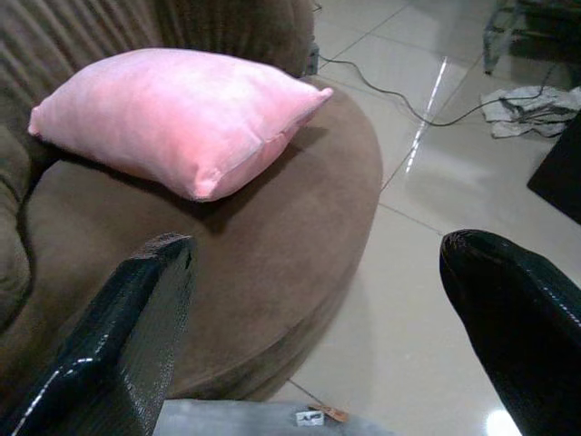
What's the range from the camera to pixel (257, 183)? 53.8 cm
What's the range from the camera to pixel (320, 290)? 49.8 cm
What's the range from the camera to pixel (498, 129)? 134.2 cm
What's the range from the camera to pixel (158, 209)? 51.2 cm
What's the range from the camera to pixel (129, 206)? 52.2 cm
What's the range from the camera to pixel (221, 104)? 43.1 cm
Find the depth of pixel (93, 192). 55.5 cm
